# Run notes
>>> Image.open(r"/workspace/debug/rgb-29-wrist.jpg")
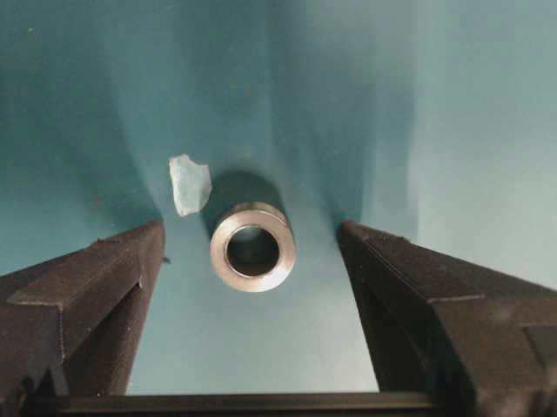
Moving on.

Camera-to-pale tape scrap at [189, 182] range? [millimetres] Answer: approximately 168mm
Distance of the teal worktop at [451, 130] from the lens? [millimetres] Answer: approximately 166mm
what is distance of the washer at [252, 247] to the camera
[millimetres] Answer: approximately 170mm
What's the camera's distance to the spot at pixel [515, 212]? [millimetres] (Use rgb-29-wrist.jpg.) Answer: approximately 173mm
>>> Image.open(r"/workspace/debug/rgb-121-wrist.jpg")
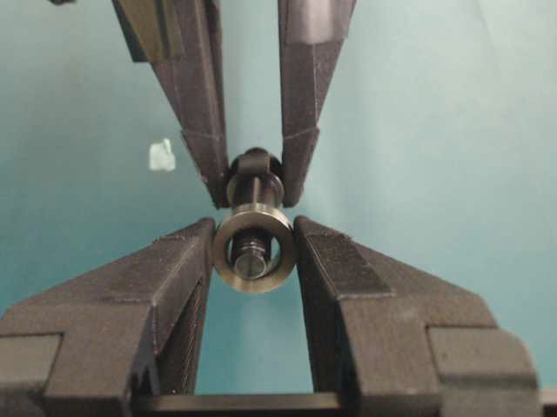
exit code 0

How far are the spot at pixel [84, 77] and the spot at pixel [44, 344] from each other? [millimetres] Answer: approximately 238mm
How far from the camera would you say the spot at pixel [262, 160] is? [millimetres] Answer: approximately 131mm
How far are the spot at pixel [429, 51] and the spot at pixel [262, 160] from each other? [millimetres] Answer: approximately 219mm
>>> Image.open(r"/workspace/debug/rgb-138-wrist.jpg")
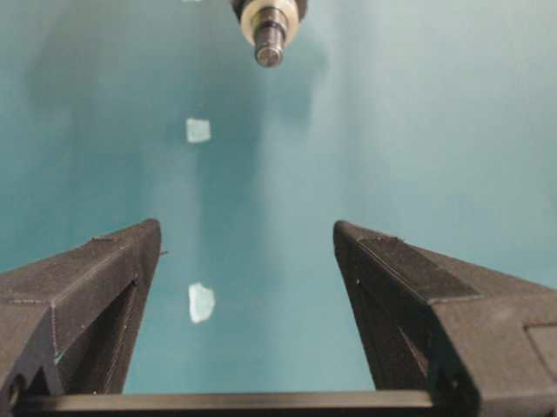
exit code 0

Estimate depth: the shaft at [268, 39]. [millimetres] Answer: approximately 224mm
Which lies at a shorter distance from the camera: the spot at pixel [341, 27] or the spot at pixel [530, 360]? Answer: the spot at pixel [530, 360]
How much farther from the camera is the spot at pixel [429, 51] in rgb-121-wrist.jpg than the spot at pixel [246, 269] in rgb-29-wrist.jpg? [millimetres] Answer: 148mm
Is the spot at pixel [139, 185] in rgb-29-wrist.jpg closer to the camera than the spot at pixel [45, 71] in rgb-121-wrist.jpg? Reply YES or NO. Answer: YES
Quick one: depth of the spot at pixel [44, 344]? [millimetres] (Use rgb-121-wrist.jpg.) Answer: approximately 73mm
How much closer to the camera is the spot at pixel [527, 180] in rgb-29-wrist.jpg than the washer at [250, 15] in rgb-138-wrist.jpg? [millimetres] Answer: 67mm
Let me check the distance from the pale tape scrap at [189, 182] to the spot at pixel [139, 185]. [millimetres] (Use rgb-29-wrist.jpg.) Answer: approximately 15mm
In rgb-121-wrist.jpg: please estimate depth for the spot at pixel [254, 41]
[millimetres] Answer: approximately 305mm
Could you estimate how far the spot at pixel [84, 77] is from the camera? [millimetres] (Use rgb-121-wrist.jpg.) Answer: approximately 286mm
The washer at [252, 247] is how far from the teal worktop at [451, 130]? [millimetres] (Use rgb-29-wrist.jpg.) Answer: approximately 70mm
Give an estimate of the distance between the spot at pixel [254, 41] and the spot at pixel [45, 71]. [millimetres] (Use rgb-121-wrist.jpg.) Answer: approximately 111mm
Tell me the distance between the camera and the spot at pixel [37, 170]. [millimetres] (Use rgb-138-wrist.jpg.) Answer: approximately 289mm
